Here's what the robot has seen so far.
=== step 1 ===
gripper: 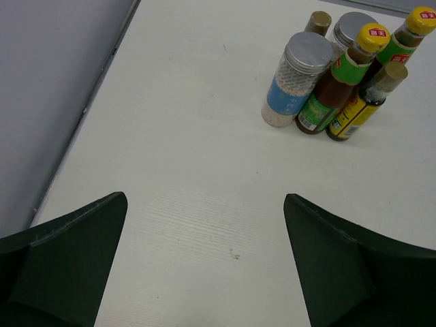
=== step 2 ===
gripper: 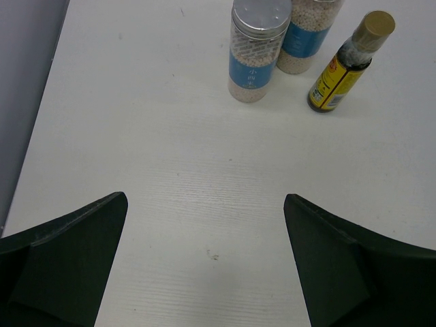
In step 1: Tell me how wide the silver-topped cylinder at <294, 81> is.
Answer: It's about 5.3cm across.
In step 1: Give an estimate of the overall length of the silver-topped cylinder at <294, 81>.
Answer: 15.0cm end to end.
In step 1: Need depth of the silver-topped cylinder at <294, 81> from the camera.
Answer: Close to 33.5cm.
